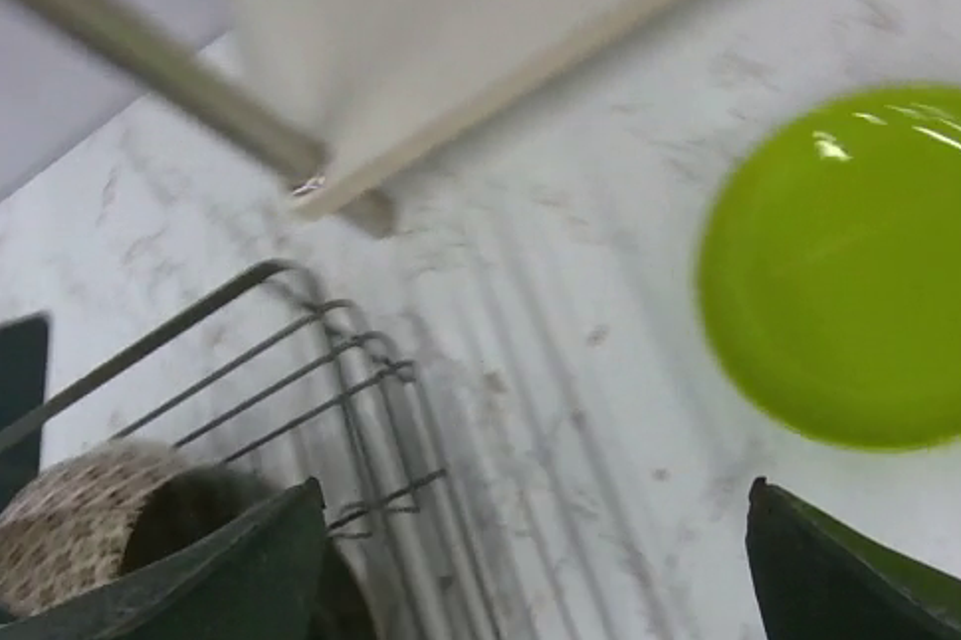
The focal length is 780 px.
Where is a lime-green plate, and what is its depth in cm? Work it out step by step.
Position in the image: (906, 254)
Edge pixels: (847, 98), (960, 435)
Apparent size = √((960 - 847)² + (435 - 98)²) = 355 px
True size ≈ 14.6 cm
Depth = focal length × true size / apparent size = 780 × 14.6 / 355 = 32.1 cm
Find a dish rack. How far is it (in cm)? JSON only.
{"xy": [276, 383], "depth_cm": 44.8}
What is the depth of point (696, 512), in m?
0.34
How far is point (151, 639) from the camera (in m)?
0.08
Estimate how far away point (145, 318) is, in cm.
50.6
